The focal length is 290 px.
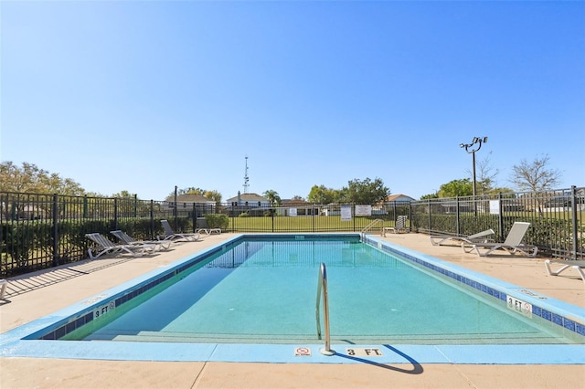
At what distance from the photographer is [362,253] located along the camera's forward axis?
412 inches

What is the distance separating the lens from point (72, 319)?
343cm

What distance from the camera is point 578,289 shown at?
4438 mm

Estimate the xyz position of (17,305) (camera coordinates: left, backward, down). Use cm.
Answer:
(366, -384, 148)

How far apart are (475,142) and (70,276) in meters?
18.8

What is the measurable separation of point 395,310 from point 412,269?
3213 mm

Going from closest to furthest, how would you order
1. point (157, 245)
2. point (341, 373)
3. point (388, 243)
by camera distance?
1. point (341, 373)
2. point (157, 245)
3. point (388, 243)

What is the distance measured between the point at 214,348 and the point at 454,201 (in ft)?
37.2

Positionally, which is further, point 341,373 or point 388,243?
point 388,243

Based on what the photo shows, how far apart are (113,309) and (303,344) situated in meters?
2.97

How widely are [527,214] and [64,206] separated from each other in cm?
1244

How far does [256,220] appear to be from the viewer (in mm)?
25109

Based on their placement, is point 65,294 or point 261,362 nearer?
point 261,362

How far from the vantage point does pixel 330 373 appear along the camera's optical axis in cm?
219

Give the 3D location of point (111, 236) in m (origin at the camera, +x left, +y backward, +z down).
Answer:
(5.71, -9.06, 1.31)

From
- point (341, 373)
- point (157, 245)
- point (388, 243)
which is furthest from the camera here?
point (388, 243)

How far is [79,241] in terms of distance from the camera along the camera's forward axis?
7.72 m

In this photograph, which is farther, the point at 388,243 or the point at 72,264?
the point at 388,243

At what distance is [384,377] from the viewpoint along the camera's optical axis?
6.94ft

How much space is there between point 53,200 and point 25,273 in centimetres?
179

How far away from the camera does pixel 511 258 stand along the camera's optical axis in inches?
286

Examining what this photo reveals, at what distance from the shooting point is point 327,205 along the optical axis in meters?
15.3

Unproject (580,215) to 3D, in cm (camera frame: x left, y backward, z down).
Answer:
(-631, -630, 47)
